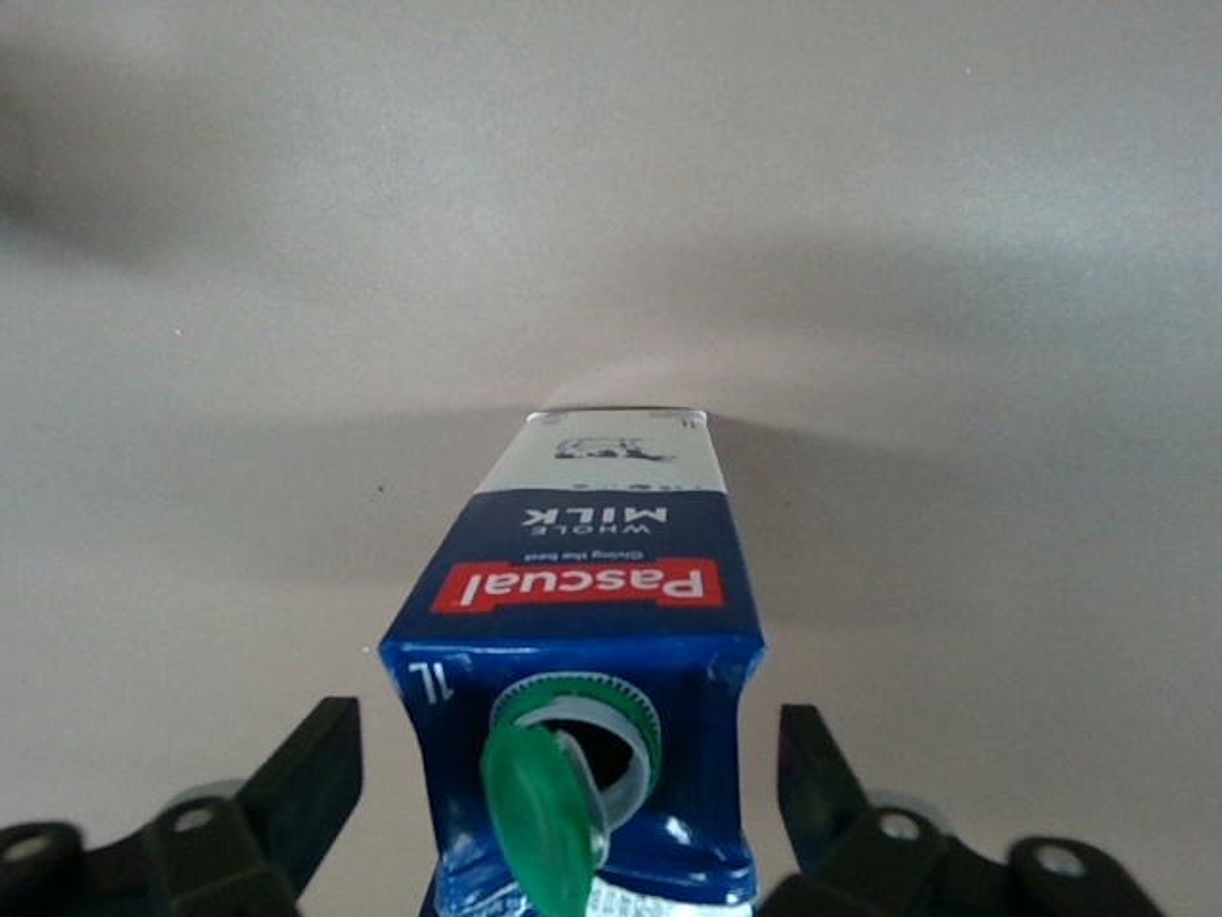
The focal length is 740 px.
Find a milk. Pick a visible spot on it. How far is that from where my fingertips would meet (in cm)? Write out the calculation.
Where the fingertips would meet: at (570, 746), depth ≈ 16.4 cm
Milk: at (581, 633), depth ≈ 12.9 cm
Forward = object depth - fingertip depth = 12.9 - 16.4 = -3.5 cm
Right of the fingertips ≈ 0.4 cm
Down from the fingertips ≈ -3.3 cm
Total distance = √(forward² + right² + down²) = √((-3.5)² + 0.4² + (-3.3)²) = 4.8 cm
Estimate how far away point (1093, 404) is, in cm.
29.7
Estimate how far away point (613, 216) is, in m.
0.283
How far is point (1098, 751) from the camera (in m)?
0.345
